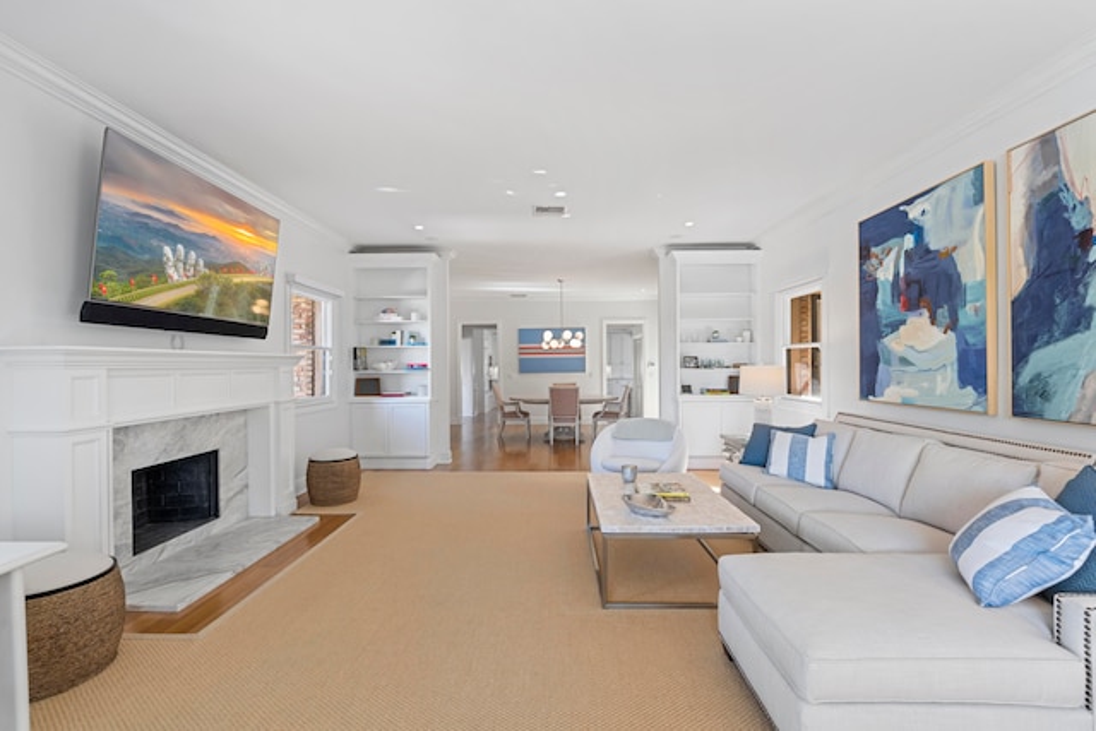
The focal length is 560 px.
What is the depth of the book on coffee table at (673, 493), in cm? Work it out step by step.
Opposite edges: (652, 492), (688, 492)
Real size ≈ 21.3 cm
Apparent size = 688 - 652 = 36 px
Depth = focal length × real size / apparent size = 560 × 21.3 / 36 = 331.3 cm
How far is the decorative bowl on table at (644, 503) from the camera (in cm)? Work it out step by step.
Opposite edges: (624, 502), (673, 507)
Real size ≈ 26.3 cm
Apparent size = √((673 - 624)² + (507 - 502)²) = 49 px
Depth = focal length × real size / apparent size = 560 × 26.3 / 49 = 300.6 cm
